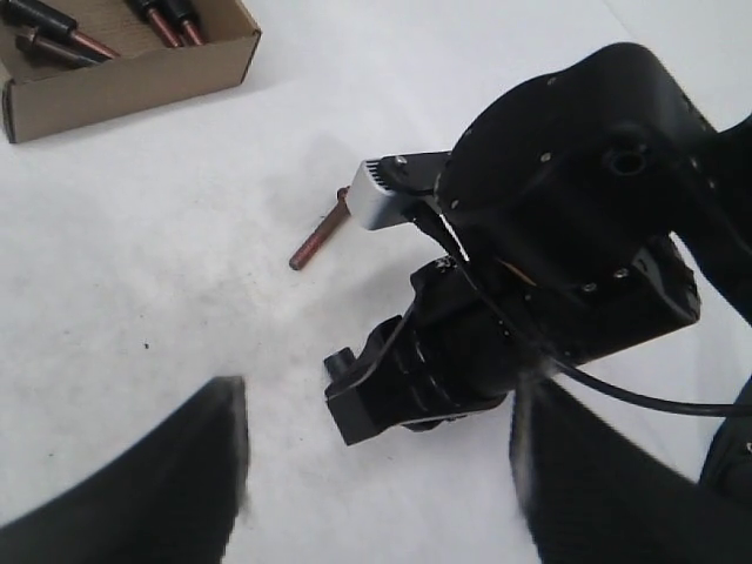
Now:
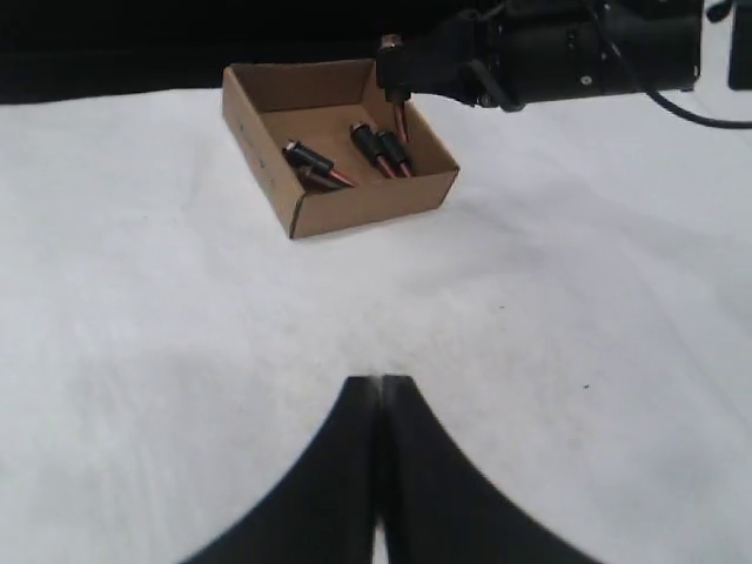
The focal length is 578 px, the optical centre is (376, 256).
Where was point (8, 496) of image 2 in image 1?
out of view
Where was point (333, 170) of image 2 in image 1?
[76, 33]
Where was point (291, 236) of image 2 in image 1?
[13, 140]
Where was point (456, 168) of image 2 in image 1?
[257, 32]
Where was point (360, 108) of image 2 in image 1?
out of view
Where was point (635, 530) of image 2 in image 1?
[463, 464]
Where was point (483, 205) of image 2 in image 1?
[300, 78]
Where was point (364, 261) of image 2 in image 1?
[134, 169]
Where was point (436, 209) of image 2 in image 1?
[236, 87]
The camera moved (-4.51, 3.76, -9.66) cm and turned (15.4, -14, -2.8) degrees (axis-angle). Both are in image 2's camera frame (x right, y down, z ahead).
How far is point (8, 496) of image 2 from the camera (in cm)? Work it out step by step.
In image 1: out of view, so can't triangulate
Estimated depth ≈ 29.6 cm
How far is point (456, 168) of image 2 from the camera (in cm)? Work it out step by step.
In image 1: (257, 32)
Lens distortion: small
With the camera's turn undone = (257, 32) rotated by (-15.4, 14, 2.8) degrees = (410, 199)
Disparity in x = 410 - 456 = -46 px
Pixels from centre = 410 - 376 = 34 px
Depth = (focal length * move right - pixels from centre * move ahead) / disparity = (578 * (-4.51) - 34 * (-9.66)) / (-46) = (-2606.78 - (-328.44)) / (-46) = -2278.34 / (-46) = 49.5 cm
